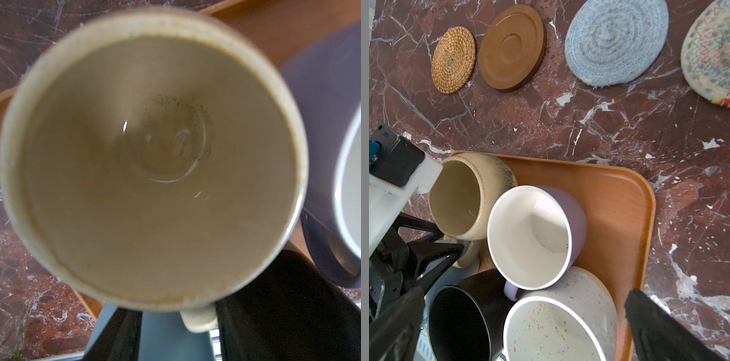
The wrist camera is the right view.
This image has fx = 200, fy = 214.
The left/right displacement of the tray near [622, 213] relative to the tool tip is 11.2 centimetres right.
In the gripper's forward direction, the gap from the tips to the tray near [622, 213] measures 12.2 centimetres.
